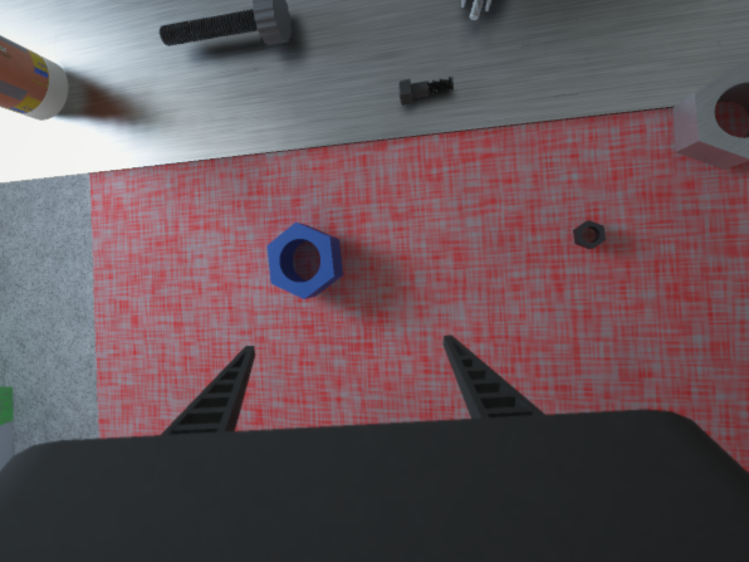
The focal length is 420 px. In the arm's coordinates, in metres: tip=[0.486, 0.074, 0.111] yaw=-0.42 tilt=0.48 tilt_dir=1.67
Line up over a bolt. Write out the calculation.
Bolt: pixel (422, 88)
Where the gripper would land: (387, 315)
Offset right in the image ≈ 0.028 m
Offset up in the image ≈ 0.125 m
Image right, in the arm's axes = (cos(yaw), sin(yaw)) = (cos(-0.42), sin(-0.42)) = (0.913, -0.408)
Image up, in the arm's axes = (-sin(yaw), cos(yaw)) = (0.408, 0.913)
Move = offset right × image right + offset up × image up = 0.028 × (0.913, -0.408) + 0.125 × (0.408, 0.913) = (0.077, 0.103) m
New position = tip + move = (0.486, 0.074) + (0.077, 0.103) = (0.563, 0.177) m
Length of the move = √(0.077² + 0.103²) = 0.129 m
Already lined up (within 0.02 m)? 0.129 ≥ 0.02, so no
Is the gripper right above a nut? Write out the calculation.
Nut: pixel (285, 254)
Where the gripper would land: (387, 315)
Offset right in the image ≈ -0.057 m
Offset up in the image ≈ 0.039 m
Image right, in the arm's axes = (cos(yaw), sin(yaw)) = (cos(-0.42), sin(-0.42)) = (0.913, -0.408)
Image up, in the arm's axes = (-sin(yaw), cos(yaw)) = (0.408, 0.913)
Move = offset right × image right + offset up × image up = -0.057 × (0.913, -0.408) + 0.039 × (0.408, 0.913) = (-0.036, 0.059) m
New position = tip + move = (0.486, 0.074) + (-0.036, 0.059) = (0.450, 0.133) m
Length of the move = √((-0.036)² + 0.059²) = 0.069 m
Lined up (within 0.02 m)? 0.069 ≥ 0.02, so no
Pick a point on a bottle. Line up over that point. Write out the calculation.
Bottle: pixel (0, 71)
Where the gripper would land: (387, 315)
Offset right in the image ≈ -0.225 m
Offset up in the image ≈ 0.160 m
Image right, in the arm's axes = (cos(yaw), sin(yaw)) = (cos(-0.42), sin(-0.42)) = (0.913, -0.408)
Image up, in the arm's axes = (-sin(yaw), cos(yaw)) = (0.408, 0.913)
Move = offset right × image right + offset up × image up = -0.225 × (0.913, -0.408) + 0.160 × (0.408, 0.913) = (-0.140, 0.238) m
New position = tip + move = (0.486, 0.074) + (-0.140, 0.238) = (0.346, 0.312) m
Length of the move = √((-0.140)² + 0.238²) = 0.276 m
Already lined up (within 0.02 m)? 0.276 ≥ 0.02, so no
